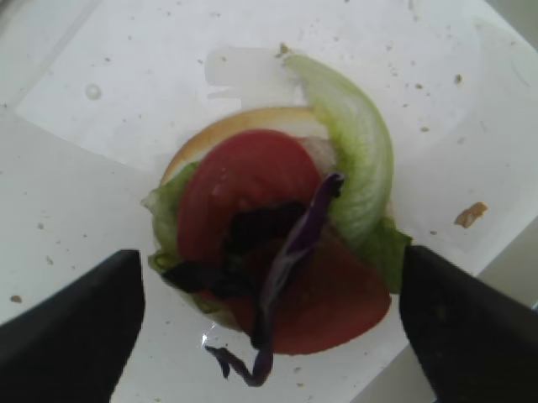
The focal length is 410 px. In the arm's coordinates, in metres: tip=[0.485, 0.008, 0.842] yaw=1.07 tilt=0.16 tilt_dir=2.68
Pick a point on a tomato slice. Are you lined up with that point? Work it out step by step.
Tomato slice: at (258, 168)
Spot straight below the gripper: (273, 270)
Error right in the image ≈ -0.005 m
Error up in the image ≈ 0.028 m
Image right, in the arm's axes = (cos(yaw), sin(yaw)) = (cos(1.07), sin(1.07)) = (0.480, 0.877)
Image up, in the arm's axes = (-sin(yaw), cos(yaw)) = (-0.877, 0.480)
Move = error right · image right + error up · image up = -0.005 · (0.480, 0.877) + 0.028 · (-0.877, 0.480) = (-0.027, 0.009) m
Goal = tip + move = (0.485, 0.008) + (-0.027, 0.009) = (0.458, 0.017) m
Distance to move = √((-0.027)² + 0.009²) = 0.028 m
Lined up (within 0.02 m)? 0.028 ≥ 0.02, so no
